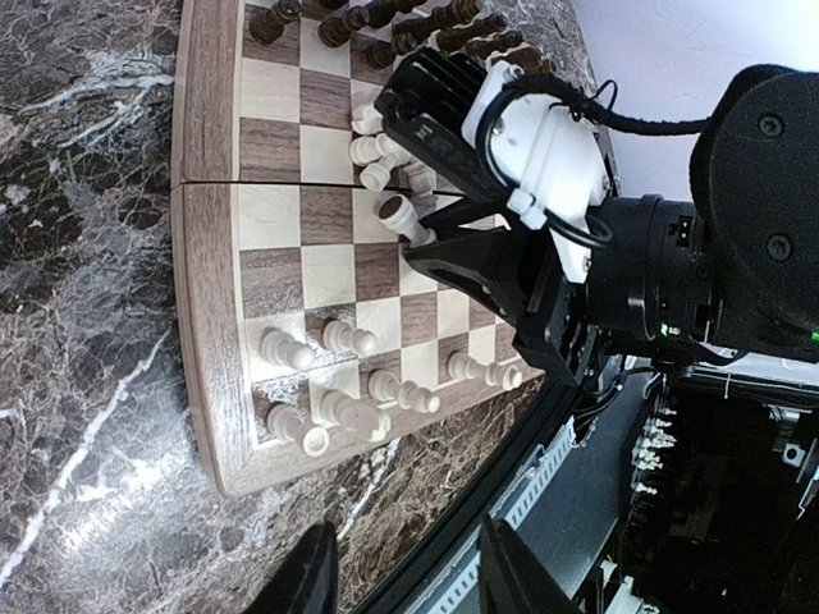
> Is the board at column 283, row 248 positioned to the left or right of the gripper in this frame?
left
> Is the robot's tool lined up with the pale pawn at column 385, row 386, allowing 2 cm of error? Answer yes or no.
no
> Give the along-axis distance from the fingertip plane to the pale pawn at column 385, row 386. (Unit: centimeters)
13.0 cm
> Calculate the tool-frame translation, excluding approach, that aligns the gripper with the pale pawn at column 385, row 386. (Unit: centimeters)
1.0 cm left, then 4.3 cm down
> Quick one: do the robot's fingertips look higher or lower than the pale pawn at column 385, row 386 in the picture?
lower
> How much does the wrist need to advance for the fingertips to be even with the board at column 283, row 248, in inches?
4.9 in
